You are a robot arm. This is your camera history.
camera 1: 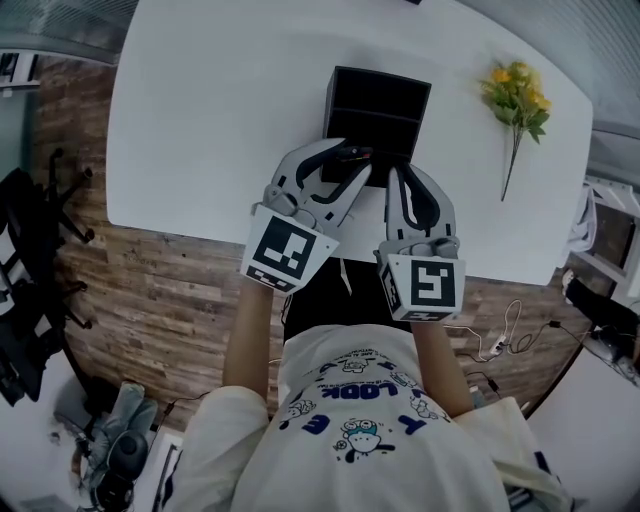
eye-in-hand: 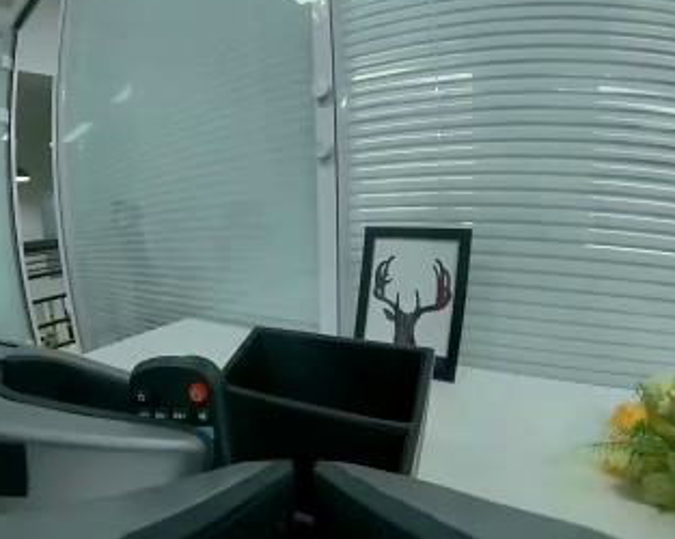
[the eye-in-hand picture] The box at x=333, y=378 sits 0.222 m from the camera.
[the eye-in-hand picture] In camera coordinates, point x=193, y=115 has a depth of 0.636 m.
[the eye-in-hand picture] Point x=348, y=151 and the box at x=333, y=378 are 0.397 m apart.
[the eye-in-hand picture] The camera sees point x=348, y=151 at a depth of 0.516 m.
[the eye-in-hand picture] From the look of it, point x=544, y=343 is 0.428 m from the camera.
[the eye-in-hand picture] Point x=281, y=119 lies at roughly 0.552 m from the camera.
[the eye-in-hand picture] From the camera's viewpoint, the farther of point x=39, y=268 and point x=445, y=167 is point x=39, y=268.
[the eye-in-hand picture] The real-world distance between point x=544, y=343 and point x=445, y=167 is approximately 0.292 m.
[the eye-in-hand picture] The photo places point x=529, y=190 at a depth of 0.417 m.
